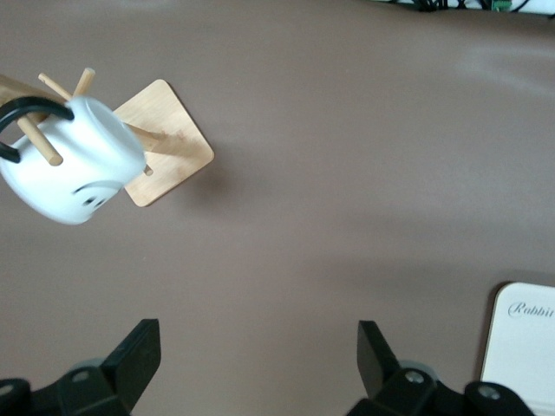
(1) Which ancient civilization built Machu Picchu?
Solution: The Inca
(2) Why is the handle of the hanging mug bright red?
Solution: It isn't red; it's black.
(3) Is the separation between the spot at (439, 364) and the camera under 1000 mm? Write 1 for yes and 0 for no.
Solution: 1
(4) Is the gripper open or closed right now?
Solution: The gripper is open, with its two black fingers spread apart.
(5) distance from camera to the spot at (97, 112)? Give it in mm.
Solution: 293 mm
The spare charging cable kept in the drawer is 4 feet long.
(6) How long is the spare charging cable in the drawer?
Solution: 4 feet
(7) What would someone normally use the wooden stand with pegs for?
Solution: It is normally used for hanging mugs or cups.
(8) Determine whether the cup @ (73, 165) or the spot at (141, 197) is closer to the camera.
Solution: The cup @ (73, 165)
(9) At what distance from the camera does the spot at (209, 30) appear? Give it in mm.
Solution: 561 mm
